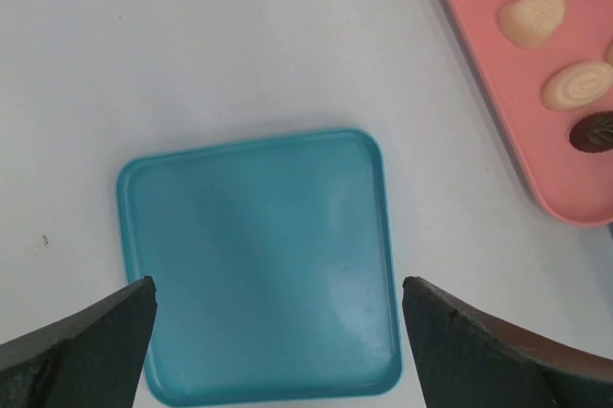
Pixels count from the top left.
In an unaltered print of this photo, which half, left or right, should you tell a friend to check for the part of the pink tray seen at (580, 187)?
right
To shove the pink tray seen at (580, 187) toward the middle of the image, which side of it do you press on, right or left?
right
